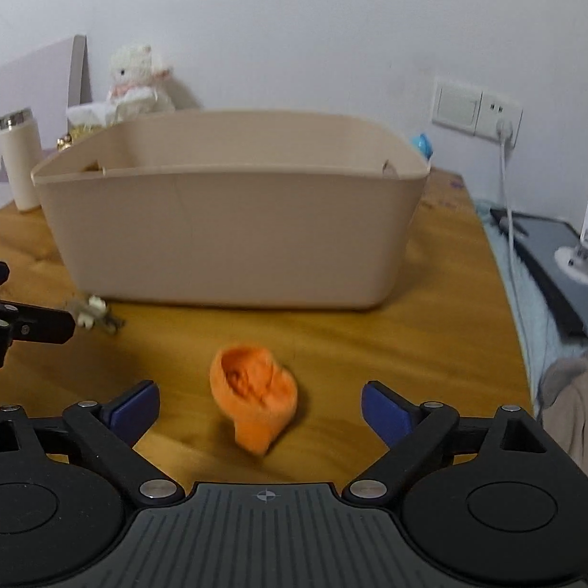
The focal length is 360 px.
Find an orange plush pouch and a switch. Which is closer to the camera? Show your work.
Orange plush pouch: at (253, 389), depth ≈ 19.4 cm
Switch: at (457, 105), depth ≈ 50.2 cm
Comparison: 19.4 < 50.2
Answer: orange plush pouch
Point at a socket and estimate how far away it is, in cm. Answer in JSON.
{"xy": [496, 107], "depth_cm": 47.3}
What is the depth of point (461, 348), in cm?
24.6
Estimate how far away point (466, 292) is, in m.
0.301
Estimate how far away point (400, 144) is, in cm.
27.5
